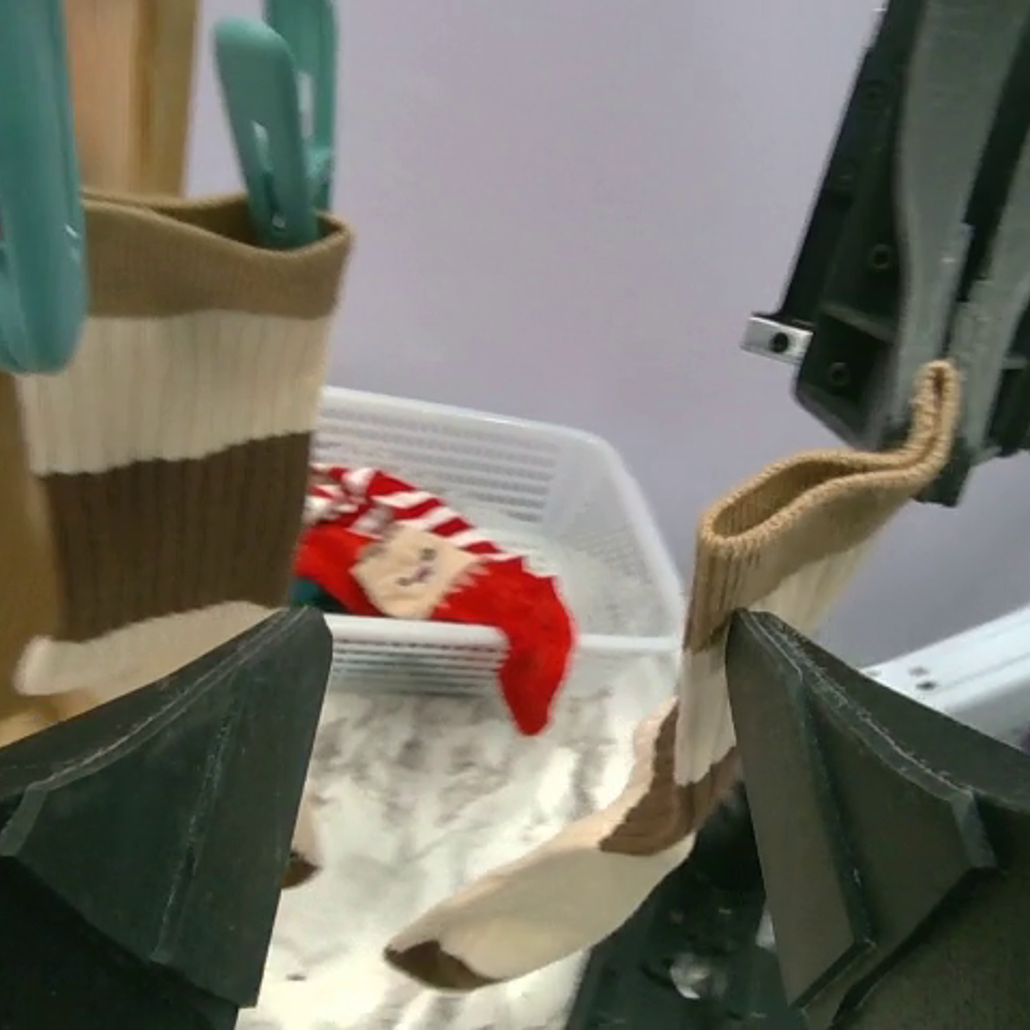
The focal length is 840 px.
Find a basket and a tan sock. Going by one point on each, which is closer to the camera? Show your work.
Basket: at (552, 494), depth ≈ 78.0 cm
Tan sock: at (166, 440), depth ≈ 21.0 cm
Depths: 21.0 < 78.0
Closer to the camera: tan sock
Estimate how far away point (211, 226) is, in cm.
17.9
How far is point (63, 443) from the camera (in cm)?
19.6
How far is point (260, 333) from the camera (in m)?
0.20
